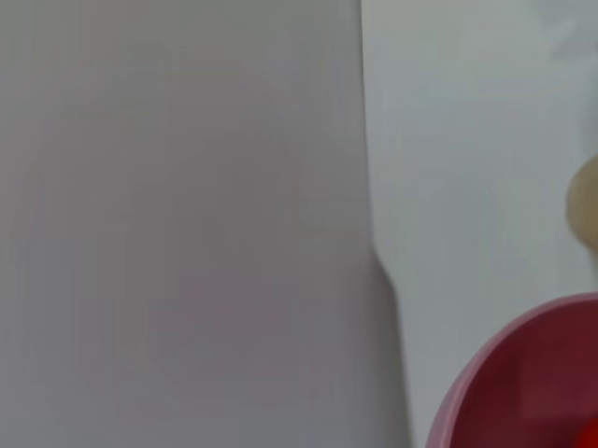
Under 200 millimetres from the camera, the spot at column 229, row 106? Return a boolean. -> False
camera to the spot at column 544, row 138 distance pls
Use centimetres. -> ~37.8 centimetres.
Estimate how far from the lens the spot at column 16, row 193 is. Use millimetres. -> ~367 millimetres.
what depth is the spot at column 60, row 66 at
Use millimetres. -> ~390 millimetres.
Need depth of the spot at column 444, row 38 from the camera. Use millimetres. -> ~472 millimetres.
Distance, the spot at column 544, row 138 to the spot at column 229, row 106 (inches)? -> ~9.3 inches.
